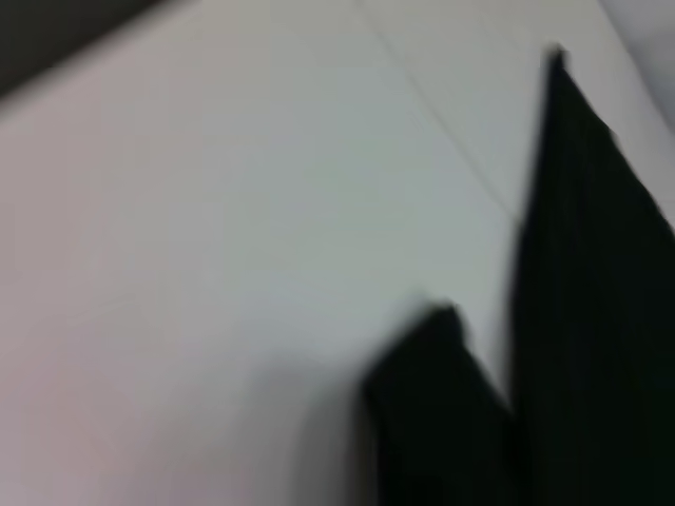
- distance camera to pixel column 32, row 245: 7 inches
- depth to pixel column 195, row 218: 8 inches
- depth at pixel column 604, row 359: 16 inches
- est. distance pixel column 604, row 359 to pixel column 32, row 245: 14 inches
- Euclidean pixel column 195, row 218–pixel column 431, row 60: 10 inches
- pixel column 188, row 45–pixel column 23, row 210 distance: 4 inches
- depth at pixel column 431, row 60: 16 inches
